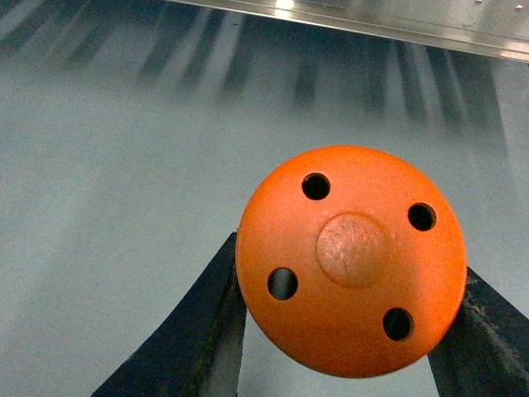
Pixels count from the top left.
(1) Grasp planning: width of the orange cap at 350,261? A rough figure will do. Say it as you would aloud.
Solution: four centimetres
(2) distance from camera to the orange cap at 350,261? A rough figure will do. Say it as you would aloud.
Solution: seven centimetres
